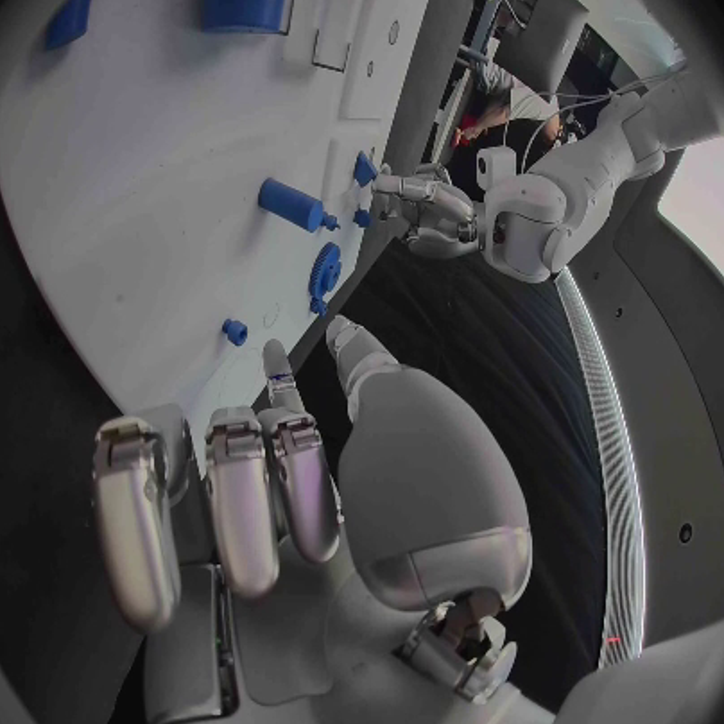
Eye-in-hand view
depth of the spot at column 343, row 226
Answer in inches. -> Around 12.0 inches.
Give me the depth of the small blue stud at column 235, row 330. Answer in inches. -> Around 5.6 inches.
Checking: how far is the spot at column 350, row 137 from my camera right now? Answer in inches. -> Around 8.1 inches.
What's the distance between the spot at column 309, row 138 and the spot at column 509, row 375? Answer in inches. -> Around 48.4 inches.
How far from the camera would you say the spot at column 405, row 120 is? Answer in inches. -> Around 14.2 inches.
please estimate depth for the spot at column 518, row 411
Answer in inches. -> Around 38.9 inches.
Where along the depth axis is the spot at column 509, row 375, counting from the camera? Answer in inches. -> Around 42.9 inches.
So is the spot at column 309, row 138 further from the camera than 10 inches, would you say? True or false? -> False.
